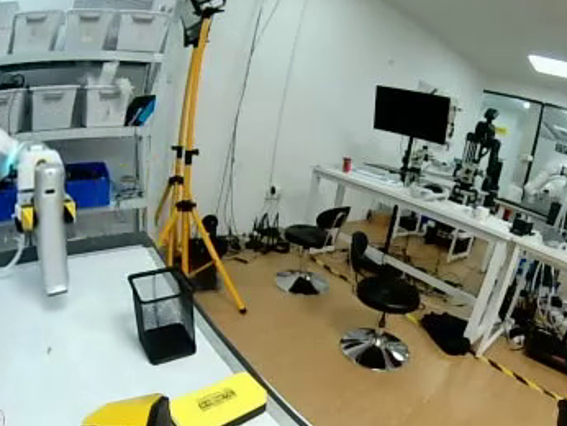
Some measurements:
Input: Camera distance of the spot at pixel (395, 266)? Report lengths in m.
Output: 2.544 metres
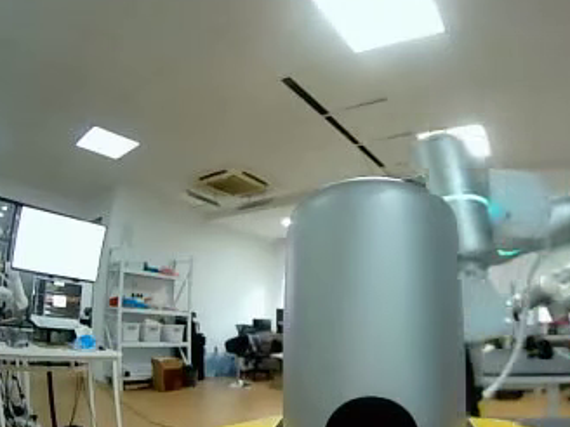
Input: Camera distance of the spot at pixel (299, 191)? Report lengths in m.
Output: 4.757 metres
